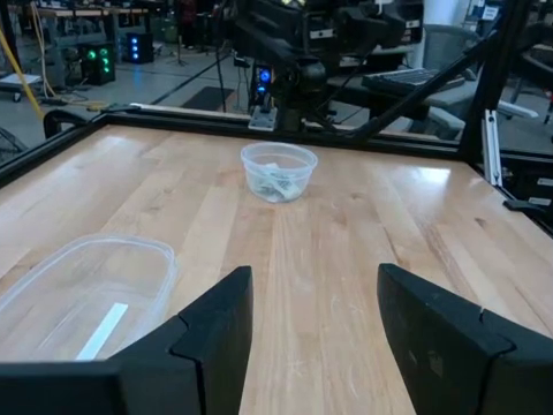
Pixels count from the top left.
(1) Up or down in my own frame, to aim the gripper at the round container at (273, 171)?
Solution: Down.
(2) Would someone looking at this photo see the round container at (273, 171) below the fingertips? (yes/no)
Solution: No.
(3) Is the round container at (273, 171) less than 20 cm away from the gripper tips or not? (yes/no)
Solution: No.
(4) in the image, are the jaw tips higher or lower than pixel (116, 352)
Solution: Higher.
